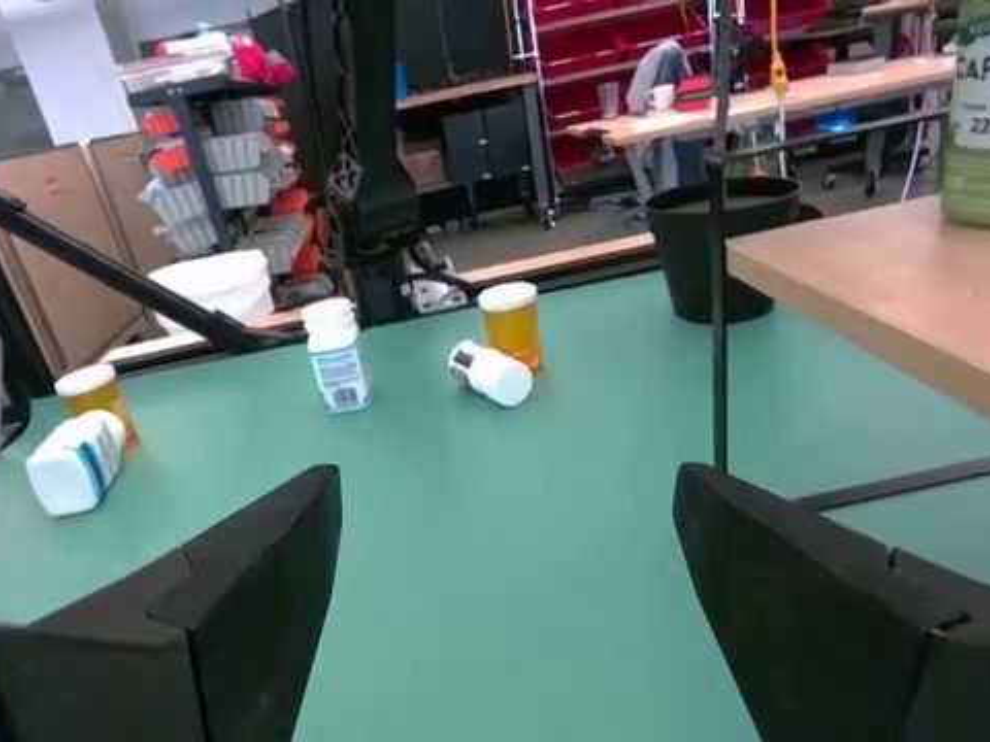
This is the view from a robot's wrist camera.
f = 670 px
To pan the camera from the white cap seen at (506,297) toward the white-capped bottle seen at (326,316), which way should it not turn, left or right?
Answer:
right
If columns are counted from the image's left edge, is the white cap seen at (506,297)'s column number minus the white-capped bottle seen at (326,316)'s negative or positive?
Answer:
positive
